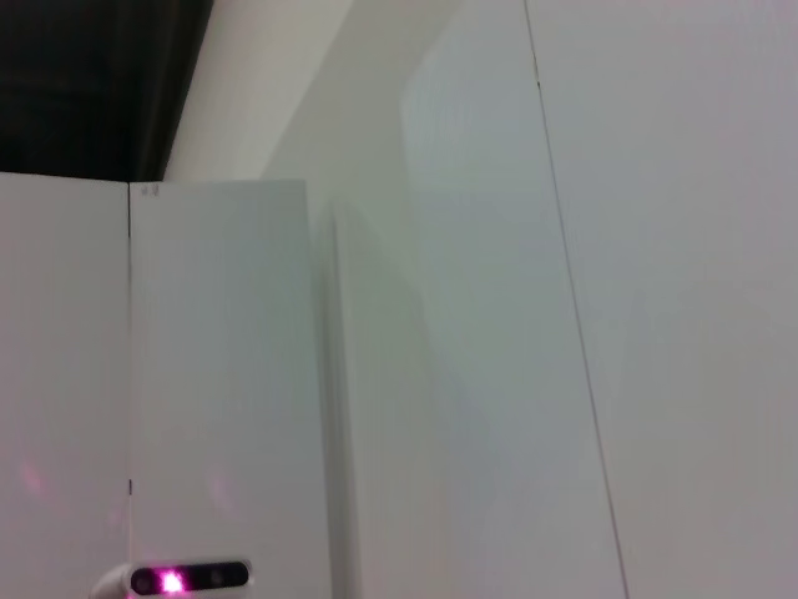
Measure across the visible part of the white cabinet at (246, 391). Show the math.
Actual size ≈ 32.9 cm
Endpoints: (135, 395), (318, 389)
Size in pixels = sqrt((318 - 135)^2 + (395 - 389)^2) = 183 px
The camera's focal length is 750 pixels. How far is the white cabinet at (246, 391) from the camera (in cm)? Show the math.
Distance = focal length * actual size / size in pixels = 750 * 32.9 / 183 = 134.8 cm
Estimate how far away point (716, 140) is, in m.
0.657
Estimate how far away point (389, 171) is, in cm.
125.3
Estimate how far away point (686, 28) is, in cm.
68.9
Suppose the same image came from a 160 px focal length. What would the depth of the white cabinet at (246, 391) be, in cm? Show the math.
Distance = focal length * actual size / size in pixels = 160 * 32.9 / 183 = 28.8 cm
